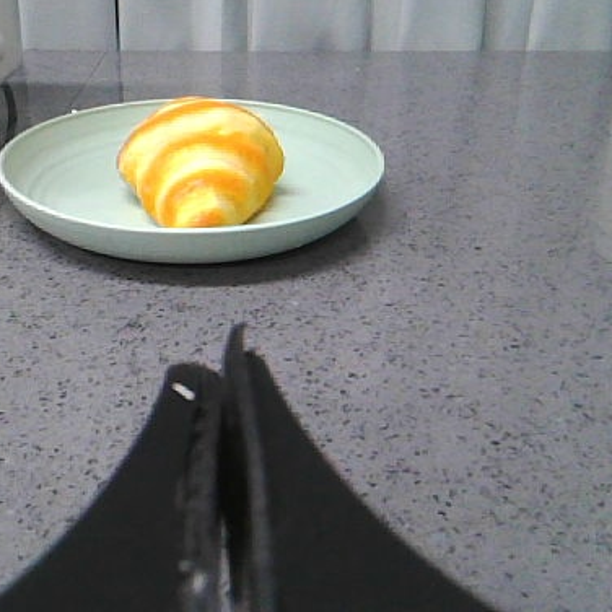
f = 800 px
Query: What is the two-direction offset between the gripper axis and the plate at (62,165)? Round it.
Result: Left: 8 cm / down: 7 cm.
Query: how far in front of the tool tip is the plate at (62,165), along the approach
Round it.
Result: 33 cm.
